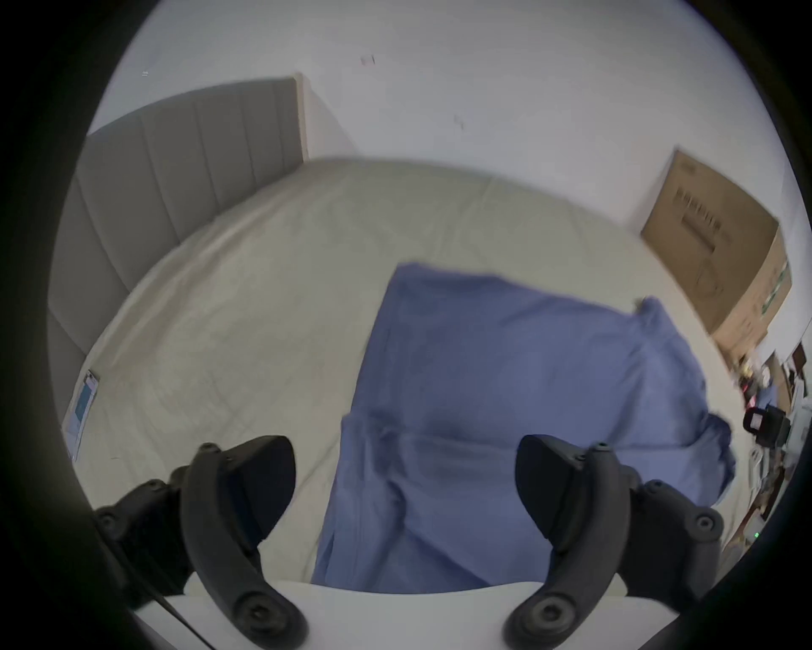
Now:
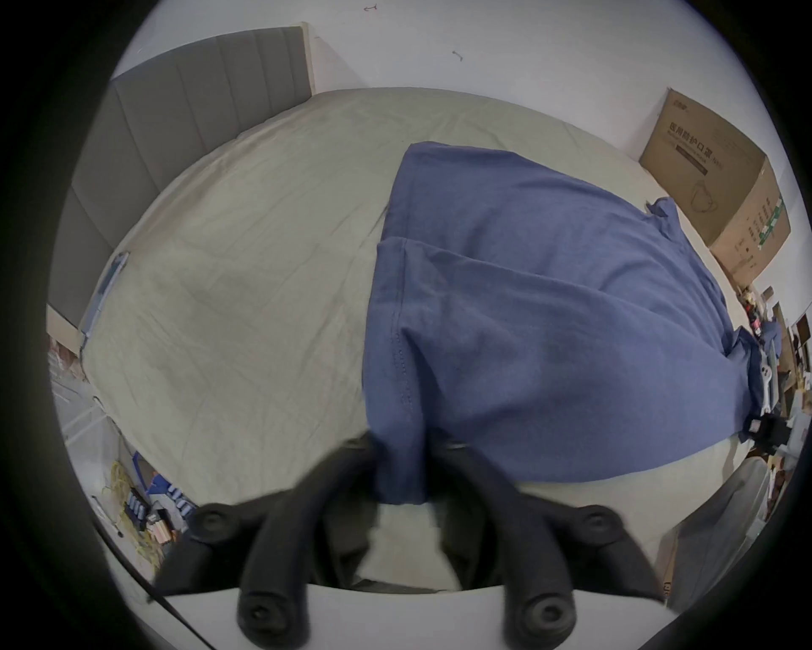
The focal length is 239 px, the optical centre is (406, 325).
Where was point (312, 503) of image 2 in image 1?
on the gripper
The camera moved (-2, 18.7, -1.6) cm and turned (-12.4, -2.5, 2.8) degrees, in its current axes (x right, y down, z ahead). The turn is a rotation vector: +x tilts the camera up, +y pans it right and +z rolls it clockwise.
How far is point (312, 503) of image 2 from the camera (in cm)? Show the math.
In image 1: it moves with the camera, so can't triangulate
Depth ≈ 6.1 cm
